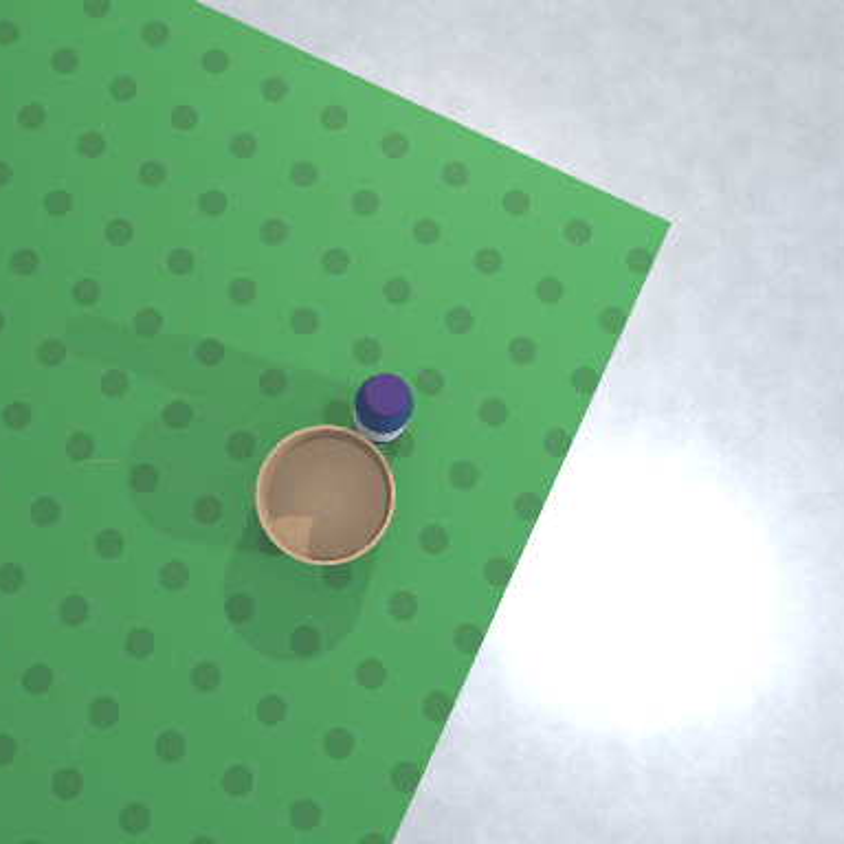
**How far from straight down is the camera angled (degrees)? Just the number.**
10

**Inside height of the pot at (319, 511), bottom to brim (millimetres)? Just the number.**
51

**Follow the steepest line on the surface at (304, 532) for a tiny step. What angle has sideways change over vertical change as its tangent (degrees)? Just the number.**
90

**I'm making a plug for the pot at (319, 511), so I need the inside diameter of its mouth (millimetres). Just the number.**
101

